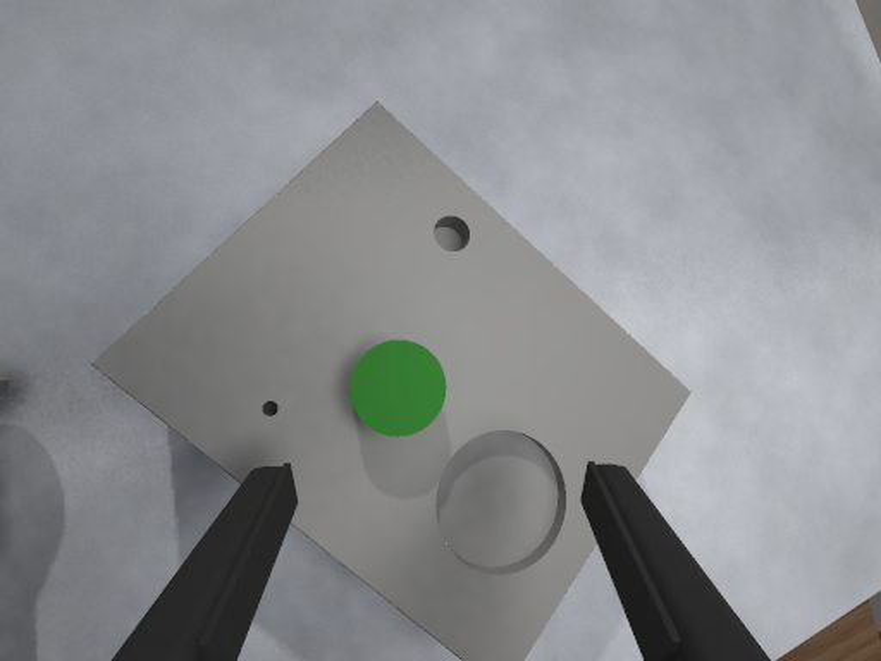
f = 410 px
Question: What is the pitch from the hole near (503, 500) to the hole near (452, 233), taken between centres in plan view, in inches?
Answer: About 3.4 inches.

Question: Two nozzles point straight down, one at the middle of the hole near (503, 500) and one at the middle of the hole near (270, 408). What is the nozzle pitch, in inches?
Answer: About 2.9 inches.

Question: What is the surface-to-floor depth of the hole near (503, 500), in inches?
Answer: About 0.2 inches.

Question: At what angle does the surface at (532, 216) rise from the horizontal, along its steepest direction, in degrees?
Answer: About 0 deg.

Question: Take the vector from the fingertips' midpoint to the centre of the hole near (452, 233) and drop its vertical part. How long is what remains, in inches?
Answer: About 2.8 inches.

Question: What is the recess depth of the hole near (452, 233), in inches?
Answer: About 0.4 inches.

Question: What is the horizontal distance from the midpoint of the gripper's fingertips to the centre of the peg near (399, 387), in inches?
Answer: About 0.9 inches.

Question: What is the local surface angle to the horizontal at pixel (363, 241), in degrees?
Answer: About 0 deg.

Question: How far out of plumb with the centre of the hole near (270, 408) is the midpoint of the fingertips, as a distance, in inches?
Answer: About 1.8 inches.

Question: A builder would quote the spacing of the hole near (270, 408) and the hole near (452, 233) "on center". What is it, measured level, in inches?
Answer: About 3.0 inches.

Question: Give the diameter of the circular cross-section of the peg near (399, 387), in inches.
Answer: About 1.0 inches.

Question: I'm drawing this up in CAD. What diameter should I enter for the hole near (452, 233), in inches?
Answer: About 0.5 inches.

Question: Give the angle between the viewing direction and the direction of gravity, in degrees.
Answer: About 14 deg.

